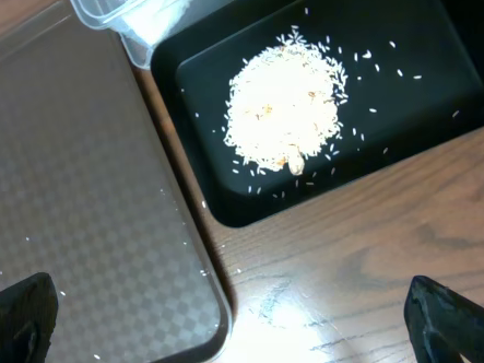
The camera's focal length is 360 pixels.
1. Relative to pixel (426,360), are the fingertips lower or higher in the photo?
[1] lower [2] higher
2
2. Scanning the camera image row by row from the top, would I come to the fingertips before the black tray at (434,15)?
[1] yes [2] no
2
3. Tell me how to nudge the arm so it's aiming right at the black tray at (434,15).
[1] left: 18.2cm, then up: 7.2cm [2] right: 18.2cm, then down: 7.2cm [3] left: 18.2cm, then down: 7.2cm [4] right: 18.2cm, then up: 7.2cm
4
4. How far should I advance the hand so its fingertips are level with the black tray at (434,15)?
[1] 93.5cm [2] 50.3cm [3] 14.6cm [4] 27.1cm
4
